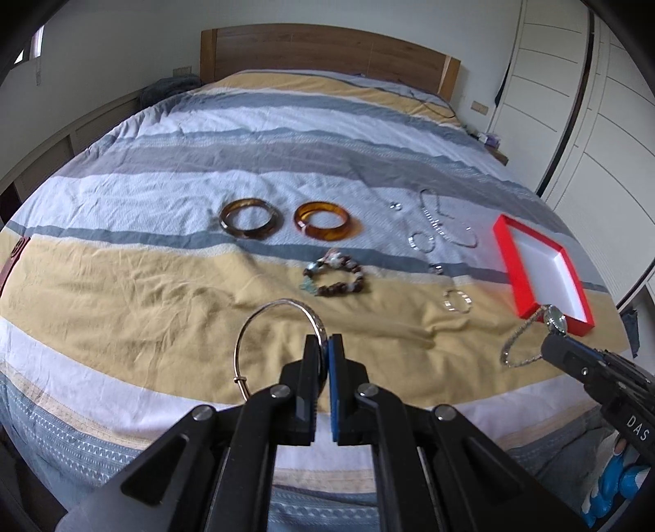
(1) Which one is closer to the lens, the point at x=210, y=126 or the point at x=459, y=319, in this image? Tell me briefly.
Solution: The point at x=459, y=319, by the look of it.
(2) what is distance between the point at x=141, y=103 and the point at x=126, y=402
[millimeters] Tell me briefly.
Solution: 1950 mm or so.
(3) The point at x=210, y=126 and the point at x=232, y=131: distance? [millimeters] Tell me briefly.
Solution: Best guess: 111 mm.
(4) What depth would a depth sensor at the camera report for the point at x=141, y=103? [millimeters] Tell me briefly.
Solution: Close to 1078 mm.
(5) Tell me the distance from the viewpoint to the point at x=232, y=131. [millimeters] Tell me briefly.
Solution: It's roughly 547 mm from the lens.
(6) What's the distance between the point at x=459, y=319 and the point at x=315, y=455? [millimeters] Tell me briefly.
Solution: It comes to 206 mm.
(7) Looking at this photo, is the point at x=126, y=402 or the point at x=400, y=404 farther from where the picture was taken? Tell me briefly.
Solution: The point at x=126, y=402 is further away.
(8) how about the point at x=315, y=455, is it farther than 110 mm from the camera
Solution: Yes
